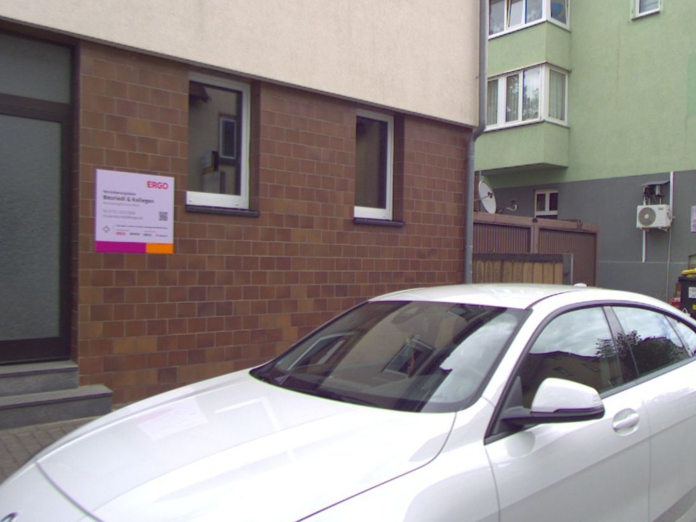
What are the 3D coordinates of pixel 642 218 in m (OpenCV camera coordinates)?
(8.01, -1.12, 16.69)

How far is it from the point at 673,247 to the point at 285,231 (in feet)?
44.0

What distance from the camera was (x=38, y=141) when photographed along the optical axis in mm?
5597

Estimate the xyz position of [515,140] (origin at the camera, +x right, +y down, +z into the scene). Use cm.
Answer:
(515, -353, 1908)

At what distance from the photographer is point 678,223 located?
53.6 feet

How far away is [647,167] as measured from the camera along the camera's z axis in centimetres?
1704

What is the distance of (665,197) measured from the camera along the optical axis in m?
17.4

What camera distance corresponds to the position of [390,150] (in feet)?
26.5

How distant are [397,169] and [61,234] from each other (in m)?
4.02

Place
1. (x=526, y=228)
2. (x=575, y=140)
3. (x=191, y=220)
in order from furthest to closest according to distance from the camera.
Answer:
(x=575, y=140)
(x=526, y=228)
(x=191, y=220)

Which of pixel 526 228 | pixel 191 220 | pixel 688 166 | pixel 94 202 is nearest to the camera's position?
pixel 94 202

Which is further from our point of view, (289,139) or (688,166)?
(688,166)

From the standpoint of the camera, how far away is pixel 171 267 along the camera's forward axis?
20.1ft

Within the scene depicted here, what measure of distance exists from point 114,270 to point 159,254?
441mm

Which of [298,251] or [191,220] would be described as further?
[298,251]

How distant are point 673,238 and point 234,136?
1363 centimetres

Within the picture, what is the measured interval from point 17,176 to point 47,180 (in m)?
0.23

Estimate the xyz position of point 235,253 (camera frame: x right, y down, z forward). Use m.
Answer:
(-1.14, -0.08, 6.51)

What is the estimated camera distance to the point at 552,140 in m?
18.3

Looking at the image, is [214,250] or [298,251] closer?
[214,250]

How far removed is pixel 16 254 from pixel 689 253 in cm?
1585

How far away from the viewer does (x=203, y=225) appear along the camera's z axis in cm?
628

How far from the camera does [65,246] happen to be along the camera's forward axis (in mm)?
5730
